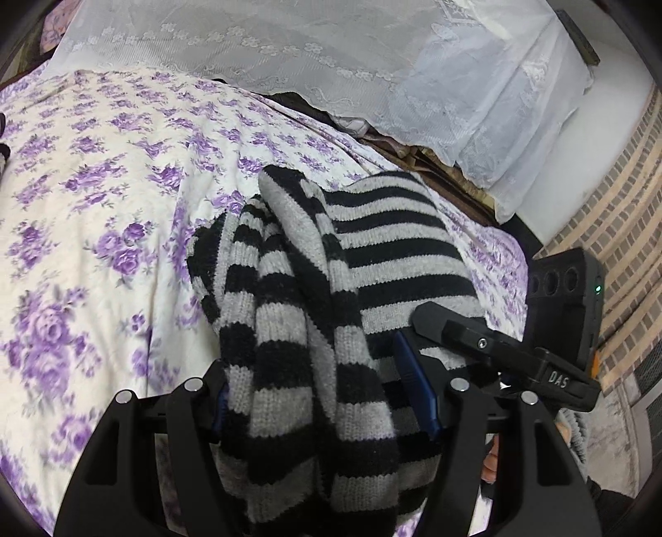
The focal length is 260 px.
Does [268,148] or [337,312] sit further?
[268,148]

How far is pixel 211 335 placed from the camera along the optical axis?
0.490 ft

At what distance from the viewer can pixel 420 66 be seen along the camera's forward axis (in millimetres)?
533

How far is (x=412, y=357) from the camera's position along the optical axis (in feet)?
0.321

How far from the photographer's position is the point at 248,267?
106 millimetres

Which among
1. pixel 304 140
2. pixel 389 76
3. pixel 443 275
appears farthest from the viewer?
pixel 389 76

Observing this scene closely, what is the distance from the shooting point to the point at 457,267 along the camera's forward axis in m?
0.160

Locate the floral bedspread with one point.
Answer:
(104,215)

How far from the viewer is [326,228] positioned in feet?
0.387

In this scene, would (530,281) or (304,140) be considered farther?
(304,140)

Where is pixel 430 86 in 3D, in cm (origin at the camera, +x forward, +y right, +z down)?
(56.9, 31.2, -56.2)

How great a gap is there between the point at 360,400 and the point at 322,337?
2.8cm

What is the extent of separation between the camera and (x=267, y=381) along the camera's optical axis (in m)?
0.077

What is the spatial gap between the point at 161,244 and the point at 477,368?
22.4cm

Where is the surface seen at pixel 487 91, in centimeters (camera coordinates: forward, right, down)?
(54.0, 51.5, -58.3)

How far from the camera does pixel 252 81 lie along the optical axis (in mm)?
569

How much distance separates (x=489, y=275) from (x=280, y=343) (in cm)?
63.2

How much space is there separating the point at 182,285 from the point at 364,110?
73.2cm
